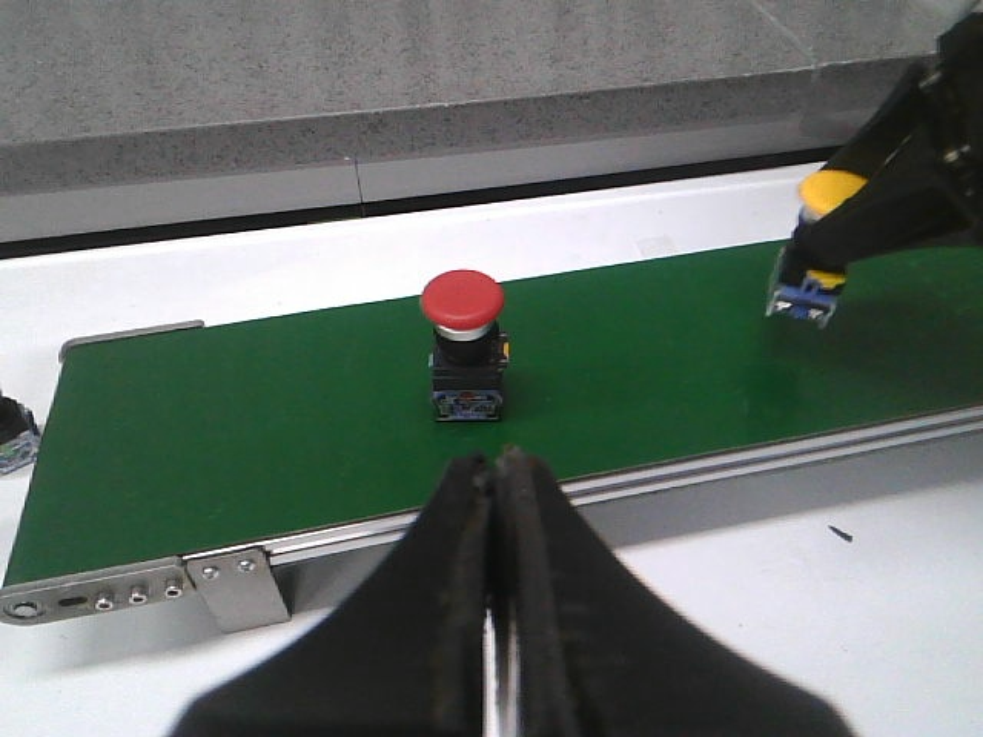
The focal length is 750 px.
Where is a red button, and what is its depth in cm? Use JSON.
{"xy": [463, 300], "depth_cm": 32.9}
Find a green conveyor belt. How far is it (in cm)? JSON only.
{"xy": [206, 438], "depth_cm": 37.6}
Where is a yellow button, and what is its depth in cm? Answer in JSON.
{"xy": [824, 191], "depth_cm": 35.0}
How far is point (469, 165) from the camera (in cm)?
61.1
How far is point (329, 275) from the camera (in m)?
0.568
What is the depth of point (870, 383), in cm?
39.3
